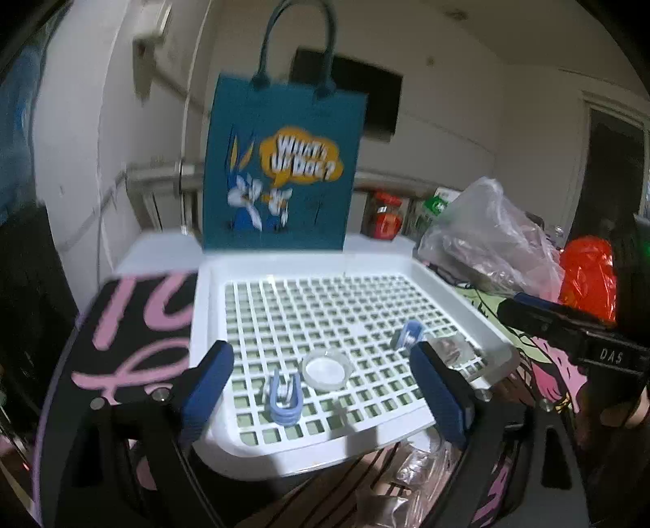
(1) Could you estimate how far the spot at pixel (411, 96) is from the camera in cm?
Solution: 142
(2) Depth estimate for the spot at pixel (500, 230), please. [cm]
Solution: 35
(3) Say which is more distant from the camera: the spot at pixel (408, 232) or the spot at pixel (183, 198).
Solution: spot at pixel (408, 232)
